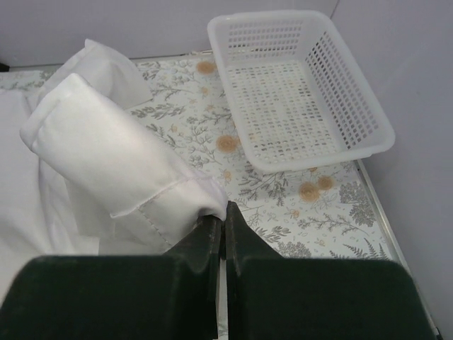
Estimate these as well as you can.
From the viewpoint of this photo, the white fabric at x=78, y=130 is 0.112 m away.
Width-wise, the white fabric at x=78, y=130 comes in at 0.037 m.
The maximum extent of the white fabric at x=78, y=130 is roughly 0.079 m.
